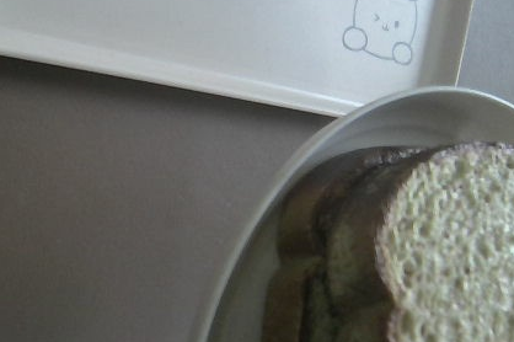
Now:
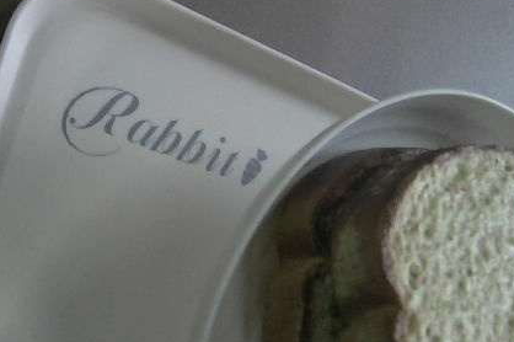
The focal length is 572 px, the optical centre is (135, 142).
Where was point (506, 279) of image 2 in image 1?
moved
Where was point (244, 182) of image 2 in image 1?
out of view
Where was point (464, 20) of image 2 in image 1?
out of view
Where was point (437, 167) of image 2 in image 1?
moved
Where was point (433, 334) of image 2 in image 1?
moved
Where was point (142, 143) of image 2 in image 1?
out of view
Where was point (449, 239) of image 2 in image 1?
moved
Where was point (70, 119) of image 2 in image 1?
out of view
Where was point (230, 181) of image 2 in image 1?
out of view
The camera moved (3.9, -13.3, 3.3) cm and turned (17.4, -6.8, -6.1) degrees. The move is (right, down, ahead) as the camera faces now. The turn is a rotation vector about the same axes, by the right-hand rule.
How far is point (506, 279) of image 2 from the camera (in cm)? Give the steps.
In image 1: it moved, so can't triangulate
Estimated depth ≈ 14.5 cm
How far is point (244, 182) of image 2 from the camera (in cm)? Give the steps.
In image 1: out of view, so can't triangulate
Estimated depth ≈ 23.8 cm
